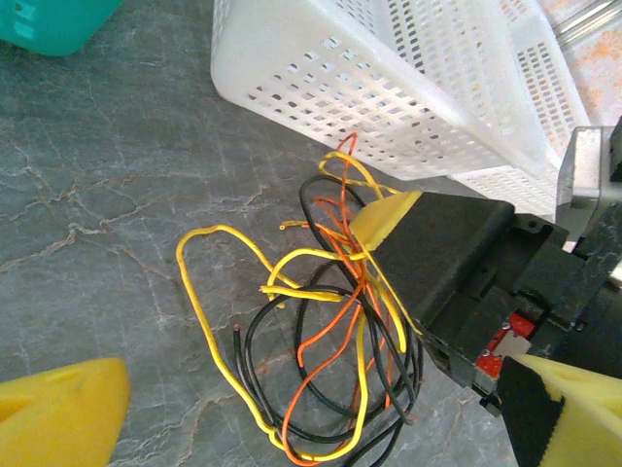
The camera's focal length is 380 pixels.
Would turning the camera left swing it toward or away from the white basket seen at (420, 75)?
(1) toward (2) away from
(2)
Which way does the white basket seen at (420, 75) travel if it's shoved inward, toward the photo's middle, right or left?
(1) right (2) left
(2)
